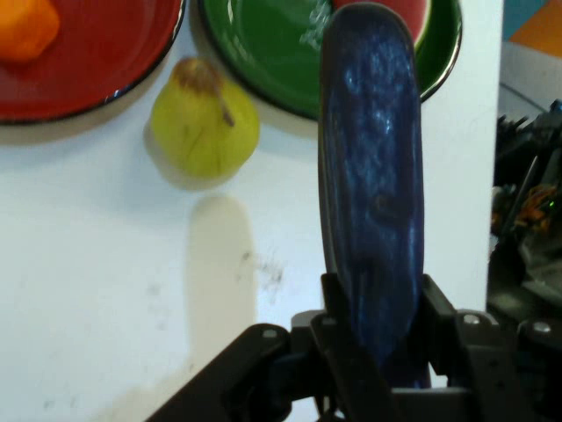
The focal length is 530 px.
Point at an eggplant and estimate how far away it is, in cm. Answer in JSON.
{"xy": [370, 127], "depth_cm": 16.3}
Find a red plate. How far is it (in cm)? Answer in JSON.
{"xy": [110, 43], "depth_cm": 42.5}
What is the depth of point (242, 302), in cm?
39.2
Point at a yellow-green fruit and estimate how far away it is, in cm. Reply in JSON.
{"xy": [204, 119], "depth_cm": 34.9}
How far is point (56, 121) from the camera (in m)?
0.405
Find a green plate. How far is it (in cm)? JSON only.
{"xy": [268, 40], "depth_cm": 45.1}
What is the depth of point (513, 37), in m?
1.156
